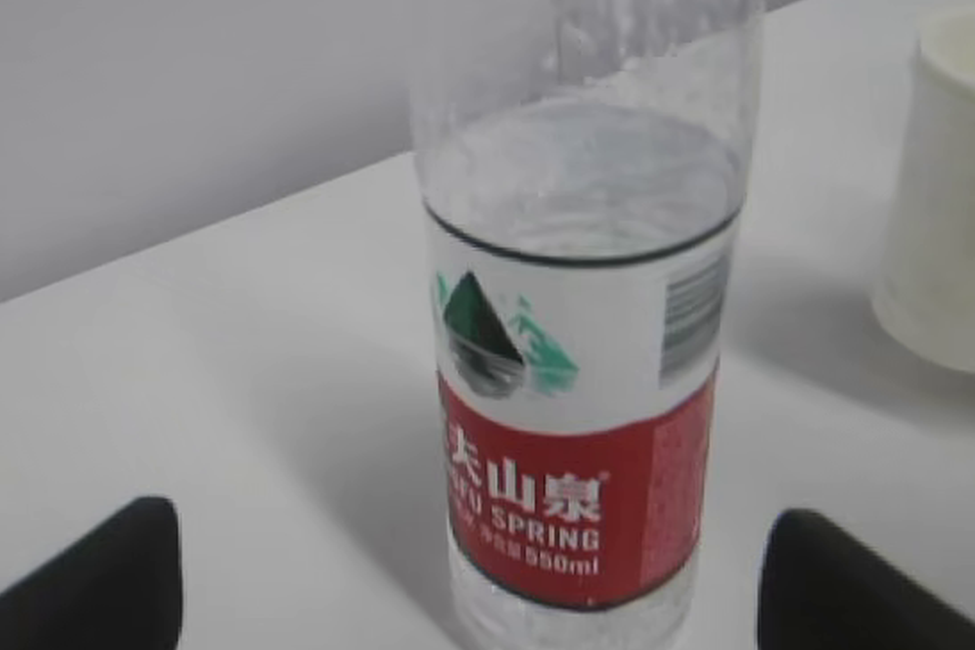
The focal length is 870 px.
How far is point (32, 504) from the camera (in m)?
0.273
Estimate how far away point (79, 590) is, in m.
0.092
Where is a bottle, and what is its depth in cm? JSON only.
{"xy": [589, 61], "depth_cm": 48.3}
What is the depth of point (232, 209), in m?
0.454
